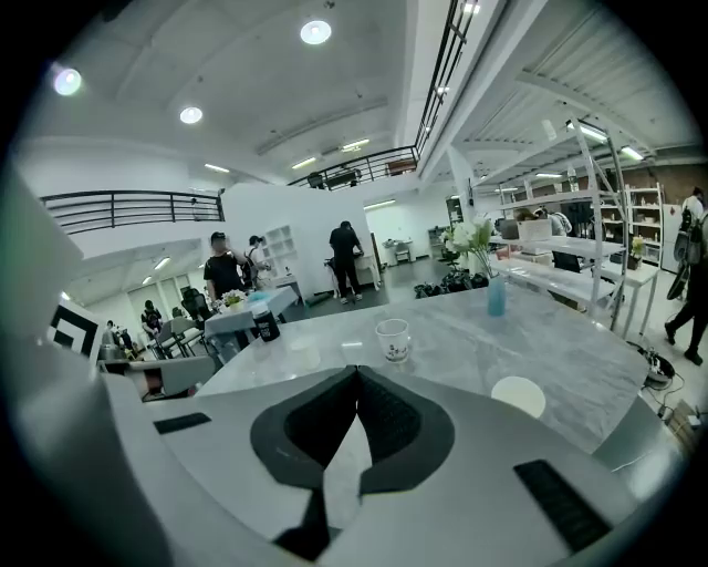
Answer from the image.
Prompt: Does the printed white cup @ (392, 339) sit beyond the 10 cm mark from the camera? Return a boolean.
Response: true

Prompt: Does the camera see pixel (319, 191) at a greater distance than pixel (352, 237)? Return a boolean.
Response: true

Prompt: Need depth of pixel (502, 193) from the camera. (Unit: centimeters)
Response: It's about 202 cm away.

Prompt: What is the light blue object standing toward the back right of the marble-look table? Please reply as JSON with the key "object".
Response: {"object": "vase"}

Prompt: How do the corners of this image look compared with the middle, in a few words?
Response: Much darker, almost black

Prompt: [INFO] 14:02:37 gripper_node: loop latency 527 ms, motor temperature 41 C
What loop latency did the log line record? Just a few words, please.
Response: 527 ms

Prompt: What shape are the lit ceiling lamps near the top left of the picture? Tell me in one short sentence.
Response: They look round.

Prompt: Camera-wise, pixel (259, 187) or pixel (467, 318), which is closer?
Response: Pixel (467, 318) is closest.

